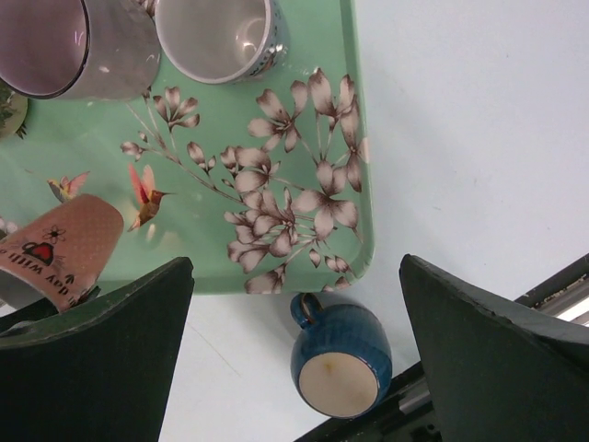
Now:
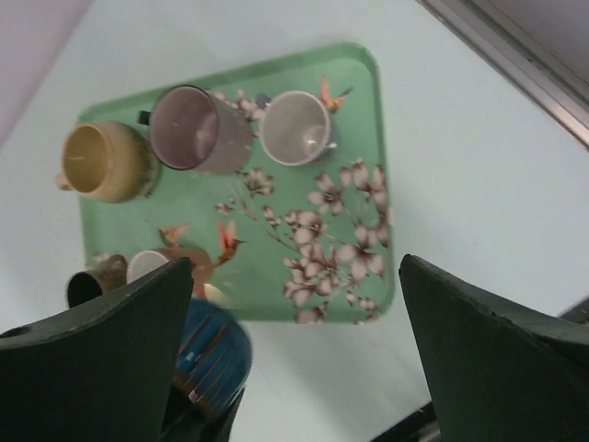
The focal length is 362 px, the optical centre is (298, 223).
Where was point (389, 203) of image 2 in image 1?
[363, 132]
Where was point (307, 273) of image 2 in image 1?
[257, 230]
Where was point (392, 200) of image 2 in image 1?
[366, 125]
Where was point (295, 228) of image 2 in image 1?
[236, 172]
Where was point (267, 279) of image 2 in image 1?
[205, 240]
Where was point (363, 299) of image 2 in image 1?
[330, 258]
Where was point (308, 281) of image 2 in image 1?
[259, 240]
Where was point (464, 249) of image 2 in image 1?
[460, 188]
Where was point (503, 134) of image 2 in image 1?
[525, 22]
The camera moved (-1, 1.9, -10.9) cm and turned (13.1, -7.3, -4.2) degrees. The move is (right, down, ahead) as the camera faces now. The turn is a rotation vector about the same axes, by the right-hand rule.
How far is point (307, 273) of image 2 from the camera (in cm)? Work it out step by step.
Same point in image 1: (257, 230)
Lens distortion: small
Without the rotation = (257, 230) rotated by (-13.1, 7.3, 4.2) degrees = (299, 313)
Shift in y = 313 - 273 = 40 px
Pixels from centre = 313 - 223 = 90 px
Depth = (focal length × move down - pixels from centre × move ahead) / shift = (362 × 1.9 - 90 × (-10.9)) / 40 = (687.8 - (-981)) / 40 = 1668.8 / 40 = 41.7 cm
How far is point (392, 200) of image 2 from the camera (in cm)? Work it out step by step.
Same point in image 1: (366, 125)
Lens distortion: small
Without the rotation = (366, 125) rotated by (-13.1, 7.3, 4.2) degrees = (416, 215)
Shift in x = 416 - 392 = 24 px
Pixels from centre = 416 - 298 = 118 px
Depth = (focal length × move right - pixels from centre × move ahead) / shift = (362 × (-1) - 118 × (-10.9)) / 24 = (-362 - (-1286.2)) / 24 = 924.2 / 24 = 38.5 cm
